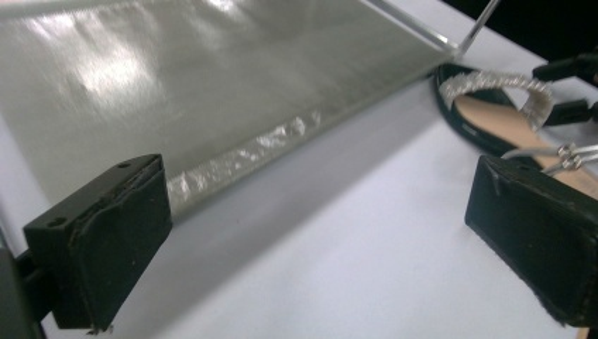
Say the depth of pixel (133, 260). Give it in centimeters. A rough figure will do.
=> 7 cm.
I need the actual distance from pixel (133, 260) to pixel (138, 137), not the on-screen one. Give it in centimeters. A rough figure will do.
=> 17 cm.
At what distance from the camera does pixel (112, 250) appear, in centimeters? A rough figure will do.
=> 6 cm.
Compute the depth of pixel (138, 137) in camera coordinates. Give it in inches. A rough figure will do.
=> 9 in.
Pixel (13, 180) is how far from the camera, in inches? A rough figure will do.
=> 7 in.
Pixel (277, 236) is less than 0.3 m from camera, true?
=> Yes.
